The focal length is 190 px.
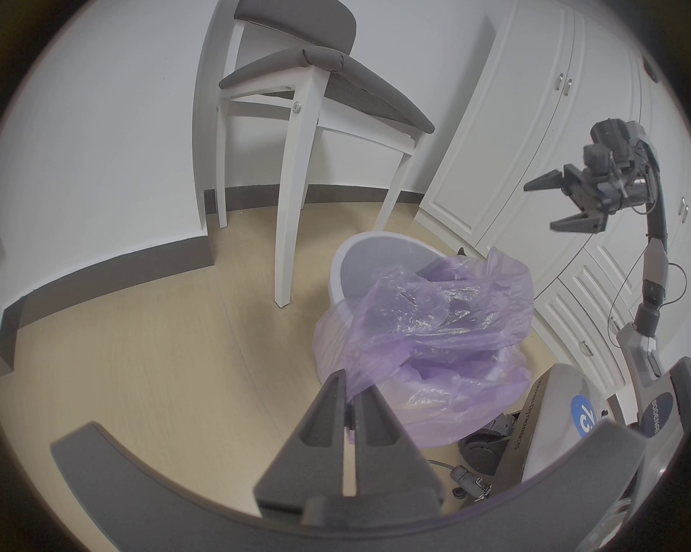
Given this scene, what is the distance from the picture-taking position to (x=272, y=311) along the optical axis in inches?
15.57

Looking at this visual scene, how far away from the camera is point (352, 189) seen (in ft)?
2.98

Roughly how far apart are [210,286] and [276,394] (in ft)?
0.94

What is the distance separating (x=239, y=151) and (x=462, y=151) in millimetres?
988

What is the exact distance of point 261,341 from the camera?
0.34 metres

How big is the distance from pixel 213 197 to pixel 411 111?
2.111ft

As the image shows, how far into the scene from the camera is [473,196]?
764 mm

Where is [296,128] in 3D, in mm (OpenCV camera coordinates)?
(-57, -175, 179)

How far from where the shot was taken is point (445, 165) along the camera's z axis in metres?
0.82

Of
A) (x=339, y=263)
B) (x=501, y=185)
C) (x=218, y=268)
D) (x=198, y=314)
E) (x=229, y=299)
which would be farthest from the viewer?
(x=501, y=185)

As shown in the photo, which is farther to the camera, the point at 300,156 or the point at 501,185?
the point at 501,185

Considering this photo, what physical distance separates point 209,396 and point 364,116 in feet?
1.69

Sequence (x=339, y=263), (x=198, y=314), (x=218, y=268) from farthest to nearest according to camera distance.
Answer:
(x=218, y=268)
(x=198, y=314)
(x=339, y=263)

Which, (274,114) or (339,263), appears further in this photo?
(274,114)

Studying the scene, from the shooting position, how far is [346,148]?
0.72 meters

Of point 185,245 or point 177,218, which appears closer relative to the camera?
point 177,218

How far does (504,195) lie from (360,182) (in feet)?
2.33

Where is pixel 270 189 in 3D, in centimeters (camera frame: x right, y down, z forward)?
(-29.1, -34.3, 66.0)

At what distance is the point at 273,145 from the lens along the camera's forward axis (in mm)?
545

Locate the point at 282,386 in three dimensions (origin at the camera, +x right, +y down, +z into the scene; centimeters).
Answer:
(-11.2, 19.5, 29.4)

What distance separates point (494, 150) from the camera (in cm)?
60.3

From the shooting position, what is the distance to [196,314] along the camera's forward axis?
1.069 feet

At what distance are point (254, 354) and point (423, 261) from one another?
346 millimetres
